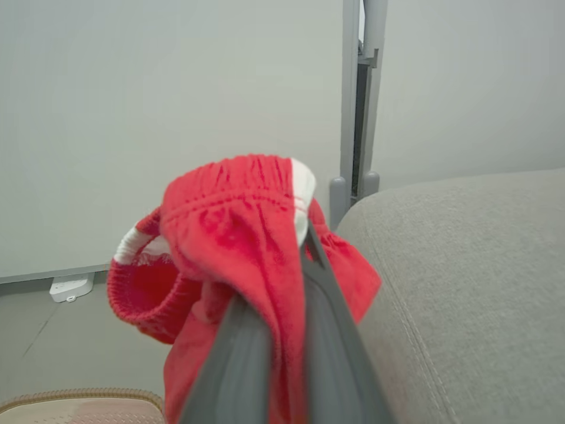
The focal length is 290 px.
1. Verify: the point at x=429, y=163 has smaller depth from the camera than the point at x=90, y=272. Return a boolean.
true
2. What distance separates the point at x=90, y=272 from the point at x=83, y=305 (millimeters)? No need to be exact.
88
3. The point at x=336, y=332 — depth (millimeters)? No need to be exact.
60
